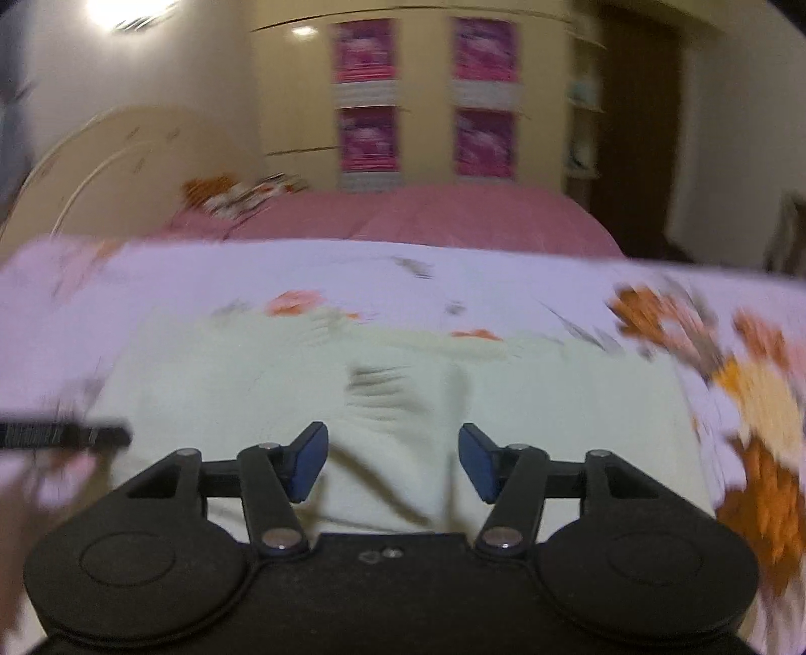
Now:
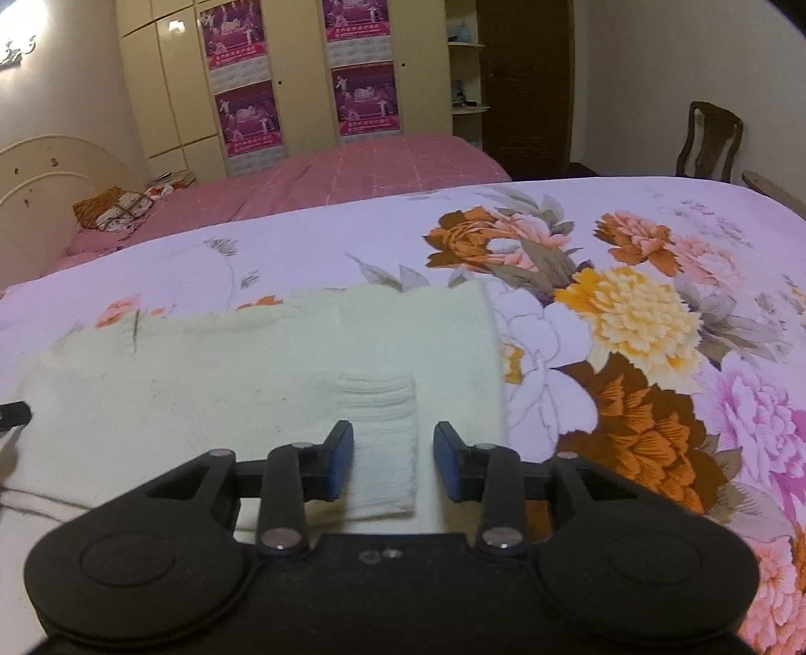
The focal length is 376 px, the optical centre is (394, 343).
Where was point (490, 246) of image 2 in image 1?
[663, 326]
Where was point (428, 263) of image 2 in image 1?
[619, 332]
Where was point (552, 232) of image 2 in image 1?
[702, 321]
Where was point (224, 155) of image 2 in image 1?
[339, 169]
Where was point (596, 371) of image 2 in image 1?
[743, 441]
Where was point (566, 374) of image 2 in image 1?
[726, 441]
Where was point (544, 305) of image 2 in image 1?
[707, 383]
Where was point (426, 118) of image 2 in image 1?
[540, 173]
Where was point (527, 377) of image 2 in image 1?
[703, 440]
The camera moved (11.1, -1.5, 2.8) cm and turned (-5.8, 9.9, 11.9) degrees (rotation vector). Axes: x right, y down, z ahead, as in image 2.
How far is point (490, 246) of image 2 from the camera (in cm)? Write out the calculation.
Match in image 1: (663, 326)
Lens distortion: too large to triangulate
Depth ≈ 30.0 cm
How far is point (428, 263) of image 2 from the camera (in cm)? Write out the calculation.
Match in image 1: (619, 332)
Lens distortion: too large to triangulate
Depth ≈ 29.1 cm
